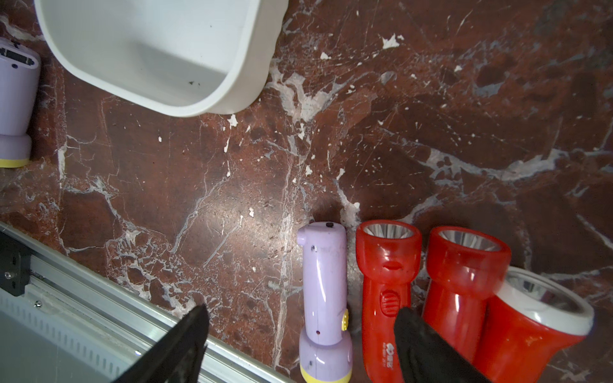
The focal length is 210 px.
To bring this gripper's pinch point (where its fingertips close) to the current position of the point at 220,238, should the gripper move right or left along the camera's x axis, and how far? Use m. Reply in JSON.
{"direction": "left", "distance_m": 0.082}

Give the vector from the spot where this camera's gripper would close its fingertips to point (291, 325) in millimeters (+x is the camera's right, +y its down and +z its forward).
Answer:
(-8, 77, 126)

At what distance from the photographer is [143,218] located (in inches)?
9.45

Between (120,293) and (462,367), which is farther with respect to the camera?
(120,293)

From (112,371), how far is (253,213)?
0.297 m

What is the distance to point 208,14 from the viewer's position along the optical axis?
0.188 metres

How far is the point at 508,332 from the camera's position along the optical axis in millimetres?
148

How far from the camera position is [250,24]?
119mm

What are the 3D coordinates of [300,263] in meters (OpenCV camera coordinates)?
(0.002, 0.064, 0.209)

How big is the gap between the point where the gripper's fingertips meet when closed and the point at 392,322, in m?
0.102

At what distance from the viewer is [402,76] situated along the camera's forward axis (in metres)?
0.166

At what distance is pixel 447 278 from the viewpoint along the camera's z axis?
0.147 meters

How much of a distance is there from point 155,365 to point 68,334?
37.8 cm

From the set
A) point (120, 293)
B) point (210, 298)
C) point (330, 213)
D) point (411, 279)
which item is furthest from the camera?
point (120, 293)

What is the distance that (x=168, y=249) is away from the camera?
0.784 feet

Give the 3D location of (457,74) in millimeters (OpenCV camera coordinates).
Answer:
(117, -81, 159)

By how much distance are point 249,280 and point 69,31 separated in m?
0.229

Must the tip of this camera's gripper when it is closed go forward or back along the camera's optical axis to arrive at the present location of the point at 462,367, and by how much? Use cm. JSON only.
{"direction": "back", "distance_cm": 3.4}

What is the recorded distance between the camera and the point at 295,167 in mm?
195

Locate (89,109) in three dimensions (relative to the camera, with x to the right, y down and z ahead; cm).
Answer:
(-22.7, -8.4, 23.4)

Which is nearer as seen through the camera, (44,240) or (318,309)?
(318,309)

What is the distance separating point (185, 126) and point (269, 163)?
0.092 metres

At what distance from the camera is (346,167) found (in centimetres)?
18.6

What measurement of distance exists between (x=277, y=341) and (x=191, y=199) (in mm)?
165

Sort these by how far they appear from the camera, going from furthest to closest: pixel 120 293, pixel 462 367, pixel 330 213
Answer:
pixel 120 293, pixel 330 213, pixel 462 367

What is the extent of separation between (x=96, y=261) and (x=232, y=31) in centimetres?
29.5

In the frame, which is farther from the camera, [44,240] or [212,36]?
[44,240]
